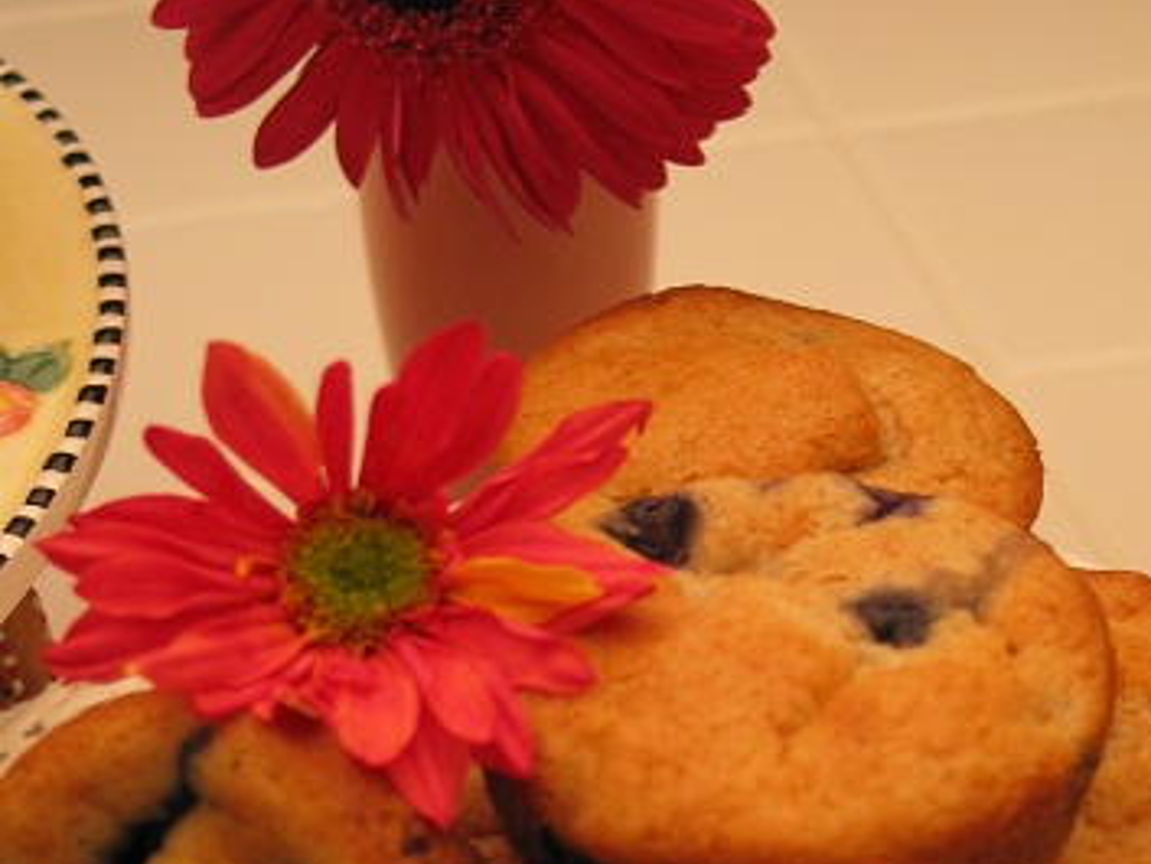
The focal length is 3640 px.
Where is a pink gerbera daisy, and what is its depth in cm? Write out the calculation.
Position in the image: (360, 565)
Opposite edges: (60, 565), (653, 565)
Size in pixels = 653 - 60 = 593 px
Physical size: about 6.8 cm
Distance = focal length * physical size / size in pixels = 3640 * 6.8 / 593 = 41.7 cm
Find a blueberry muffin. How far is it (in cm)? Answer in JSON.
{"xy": [813, 738], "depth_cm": 41.7}
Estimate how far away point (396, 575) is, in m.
0.417
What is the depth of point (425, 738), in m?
0.407
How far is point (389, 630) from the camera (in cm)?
41.4
